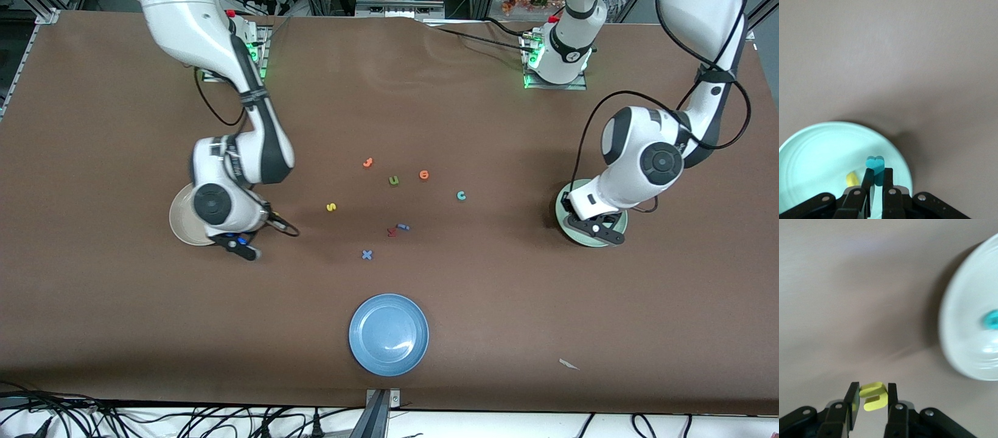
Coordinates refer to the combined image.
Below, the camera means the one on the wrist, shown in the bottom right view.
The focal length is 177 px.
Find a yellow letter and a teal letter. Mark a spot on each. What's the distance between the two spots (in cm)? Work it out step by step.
Yellow letter: pixel (874, 396), depth ≈ 14.5 cm
Teal letter: pixel (992, 319), depth ≈ 23.1 cm
Offset in the image plane ≈ 16.6 cm
Depth offset = 23.1 - 14.5 = 8.6 cm
Total distance = √(offset in the image plane² + depth offset²) = √(16.6² + 8.6²) = 18.7 cm
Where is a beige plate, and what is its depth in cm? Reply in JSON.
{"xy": [966, 306], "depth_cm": 22.4}
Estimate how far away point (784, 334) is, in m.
0.208
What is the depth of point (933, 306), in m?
0.223
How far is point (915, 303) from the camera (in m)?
0.218
